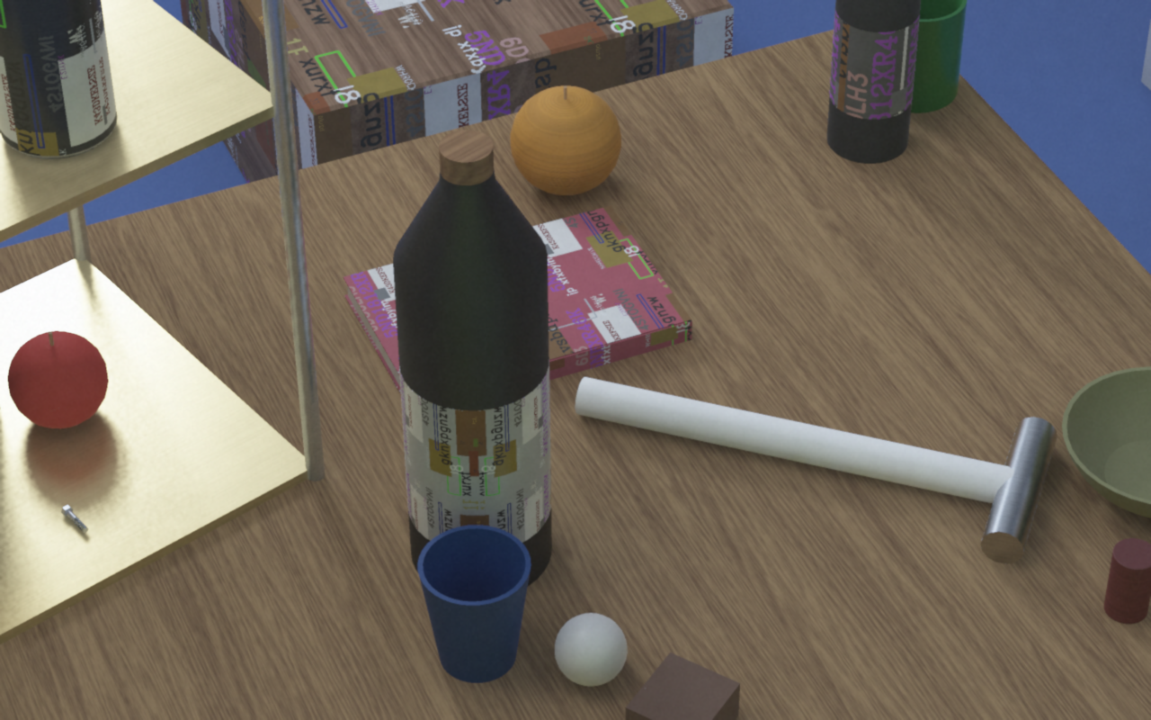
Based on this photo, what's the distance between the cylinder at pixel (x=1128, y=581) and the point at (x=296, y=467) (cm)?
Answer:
53 cm
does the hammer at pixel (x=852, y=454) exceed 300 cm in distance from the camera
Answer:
No
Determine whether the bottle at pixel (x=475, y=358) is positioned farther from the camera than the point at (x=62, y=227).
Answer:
No
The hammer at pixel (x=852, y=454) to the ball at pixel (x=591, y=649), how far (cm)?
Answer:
25 cm
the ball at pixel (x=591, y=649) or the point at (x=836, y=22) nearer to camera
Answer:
The ball at pixel (x=591, y=649)
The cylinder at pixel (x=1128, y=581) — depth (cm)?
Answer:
167 cm
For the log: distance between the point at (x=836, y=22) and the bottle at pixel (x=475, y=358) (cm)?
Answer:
53 cm
